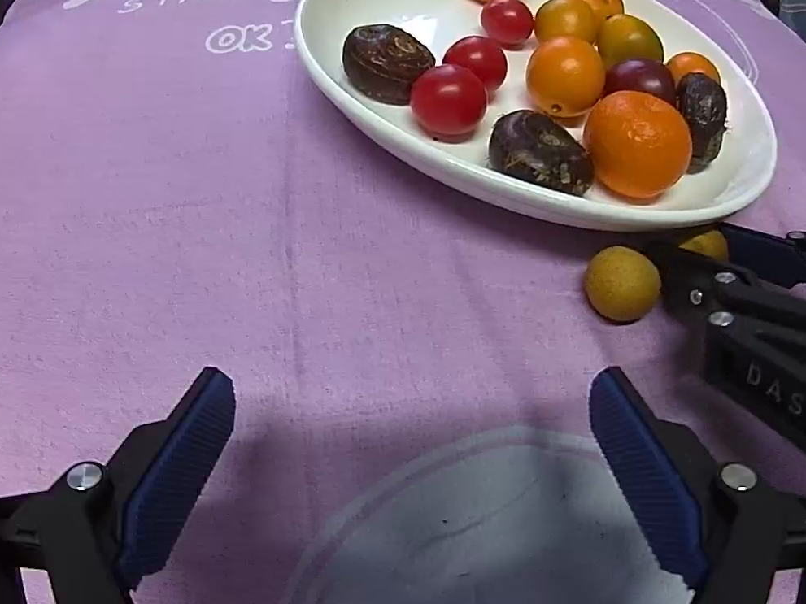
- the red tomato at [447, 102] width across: 3.1 cm
